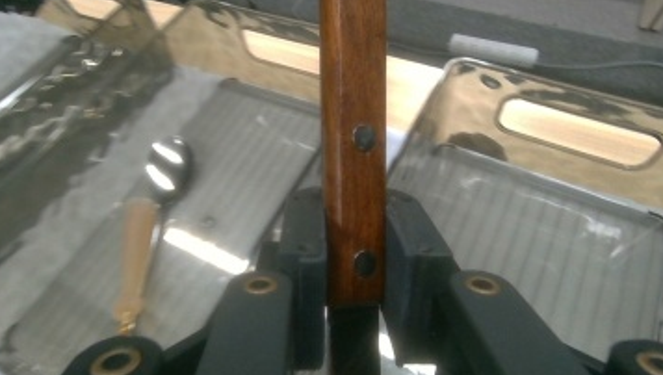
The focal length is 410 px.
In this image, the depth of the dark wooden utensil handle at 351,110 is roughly 3 in.
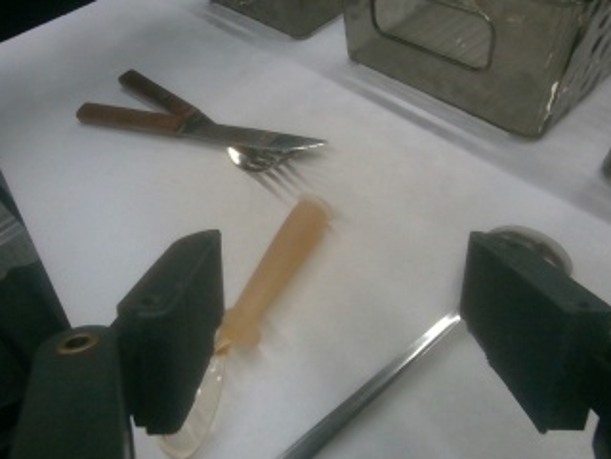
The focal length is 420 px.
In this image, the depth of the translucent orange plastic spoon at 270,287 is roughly 8 in.
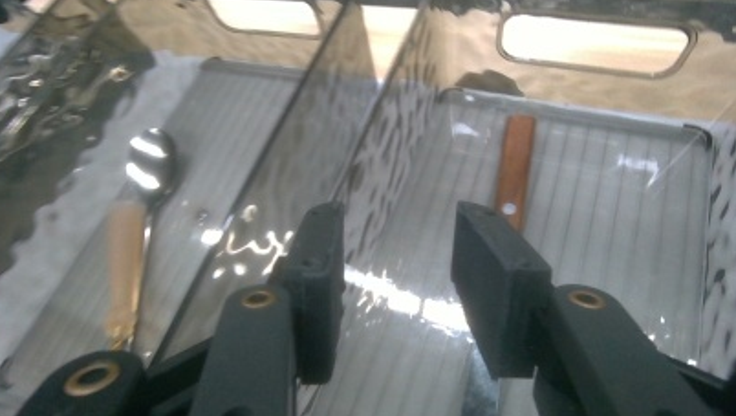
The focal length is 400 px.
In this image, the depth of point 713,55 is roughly 7 in.
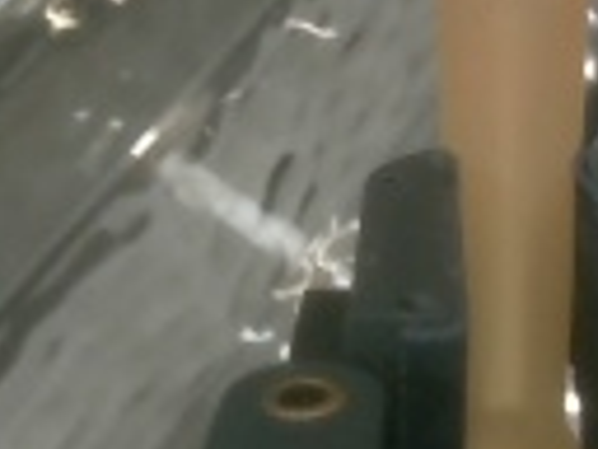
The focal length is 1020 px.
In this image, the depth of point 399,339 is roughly 3 in.
